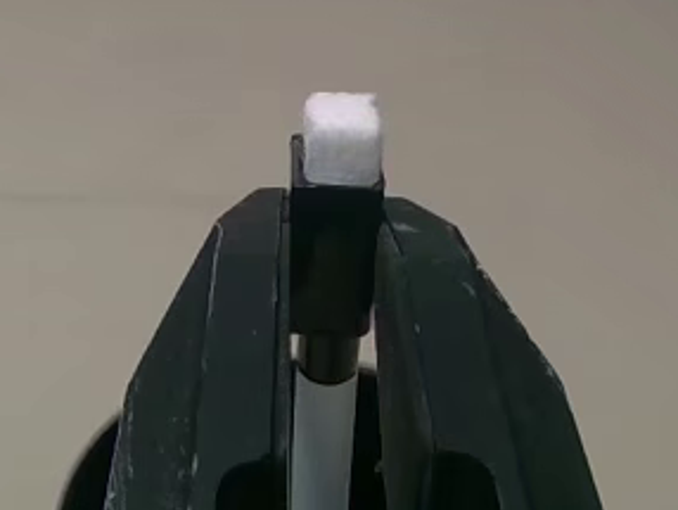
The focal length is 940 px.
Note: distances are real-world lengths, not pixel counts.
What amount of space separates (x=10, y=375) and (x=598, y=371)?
0.754 feet

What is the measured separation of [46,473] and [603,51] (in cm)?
53.5

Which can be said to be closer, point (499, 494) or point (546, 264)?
point (499, 494)

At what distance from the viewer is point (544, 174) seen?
20.86 inches

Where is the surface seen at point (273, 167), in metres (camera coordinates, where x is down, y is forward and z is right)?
(-0.049, 0.519, -0.036)

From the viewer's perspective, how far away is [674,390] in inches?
15.04

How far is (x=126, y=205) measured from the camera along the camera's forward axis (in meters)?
0.474

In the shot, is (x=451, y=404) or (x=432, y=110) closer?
(x=451, y=404)

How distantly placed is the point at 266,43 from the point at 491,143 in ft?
0.694

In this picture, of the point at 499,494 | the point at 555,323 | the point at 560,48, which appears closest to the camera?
the point at 499,494

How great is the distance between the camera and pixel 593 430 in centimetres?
36.0

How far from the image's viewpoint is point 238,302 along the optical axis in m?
0.101

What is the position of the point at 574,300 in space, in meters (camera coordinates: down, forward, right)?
(0.019, 0.429, 0.102)

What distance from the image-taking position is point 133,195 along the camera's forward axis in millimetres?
484

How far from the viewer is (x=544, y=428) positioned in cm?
8.8

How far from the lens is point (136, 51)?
2.166 feet

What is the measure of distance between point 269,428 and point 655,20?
2.512 feet
